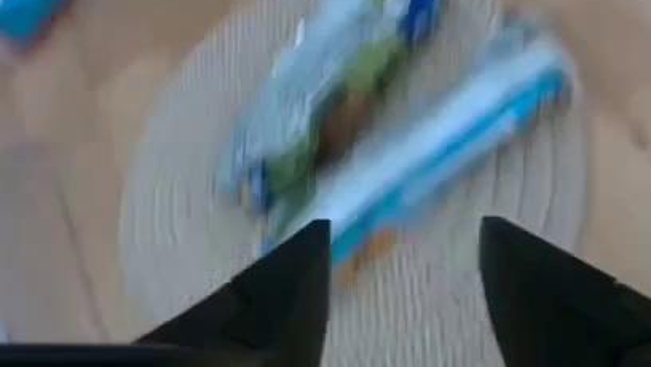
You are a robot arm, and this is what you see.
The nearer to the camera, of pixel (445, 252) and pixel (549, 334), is pixel (549, 334).
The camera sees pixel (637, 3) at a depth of 7.0 inches.
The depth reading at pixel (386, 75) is 7.5 inches.
